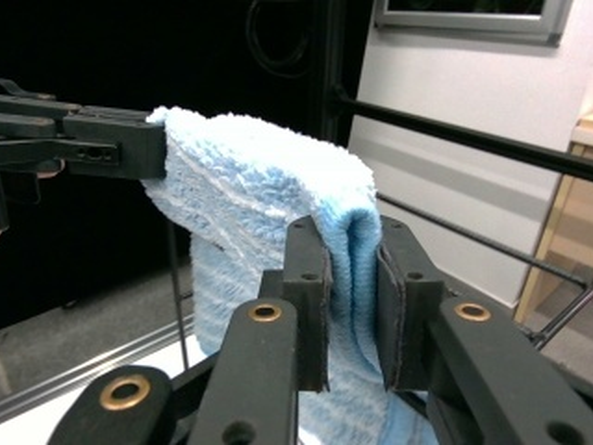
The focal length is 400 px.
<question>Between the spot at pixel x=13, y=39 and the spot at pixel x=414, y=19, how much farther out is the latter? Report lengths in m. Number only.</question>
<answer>0.36</answer>
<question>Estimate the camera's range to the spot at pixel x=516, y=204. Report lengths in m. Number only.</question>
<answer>1.25</answer>
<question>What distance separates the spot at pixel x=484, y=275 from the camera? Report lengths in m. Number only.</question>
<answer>1.40</answer>
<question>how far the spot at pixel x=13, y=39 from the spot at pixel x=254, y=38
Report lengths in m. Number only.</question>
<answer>0.65</answer>
